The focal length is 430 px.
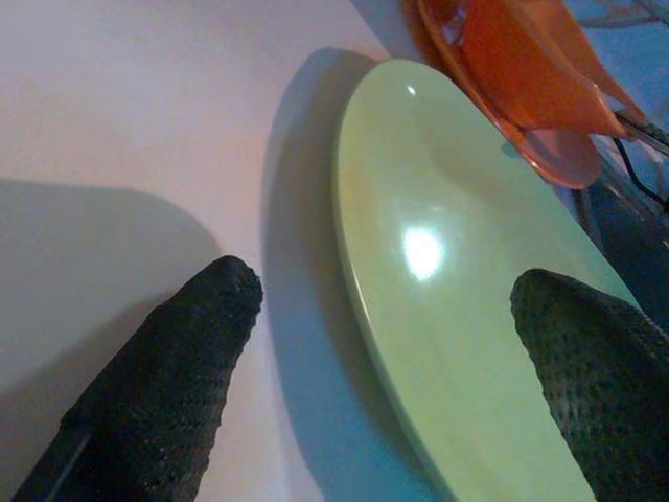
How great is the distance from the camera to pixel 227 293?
83 millimetres

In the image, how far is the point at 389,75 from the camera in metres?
0.184

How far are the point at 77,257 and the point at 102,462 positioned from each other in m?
0.054

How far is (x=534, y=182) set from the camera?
0.257 meters

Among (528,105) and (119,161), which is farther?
(528,105)

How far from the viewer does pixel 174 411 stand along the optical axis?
0.208 ft

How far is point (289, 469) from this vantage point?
0.104m

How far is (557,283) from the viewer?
87 millimetres

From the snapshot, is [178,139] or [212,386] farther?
[178,139]

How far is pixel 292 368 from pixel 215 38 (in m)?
0.118

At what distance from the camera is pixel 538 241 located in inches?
9.69

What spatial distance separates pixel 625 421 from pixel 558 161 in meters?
0.321

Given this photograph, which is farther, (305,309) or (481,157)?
(481,157)

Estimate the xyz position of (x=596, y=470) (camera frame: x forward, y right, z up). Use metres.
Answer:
(0.071, 0.045, -0.036)

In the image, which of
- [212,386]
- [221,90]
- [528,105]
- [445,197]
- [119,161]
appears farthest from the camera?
[528,105]

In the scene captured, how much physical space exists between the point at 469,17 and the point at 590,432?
277 millimetres

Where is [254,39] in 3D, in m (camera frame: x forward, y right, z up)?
(0.161, -0.031, 0.085)

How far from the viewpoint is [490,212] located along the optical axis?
0.740 ft

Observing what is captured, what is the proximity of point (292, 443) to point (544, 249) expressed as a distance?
7.90 inches

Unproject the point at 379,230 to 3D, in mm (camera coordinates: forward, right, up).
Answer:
(153, 17, 10)

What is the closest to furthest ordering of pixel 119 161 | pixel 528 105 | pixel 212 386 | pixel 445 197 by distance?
1. pixel 212 386
2. pixel 119 161
3. pixel 445 197
4. pixel 528 105

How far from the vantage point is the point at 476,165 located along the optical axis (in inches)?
8.98

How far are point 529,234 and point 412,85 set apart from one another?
113mm
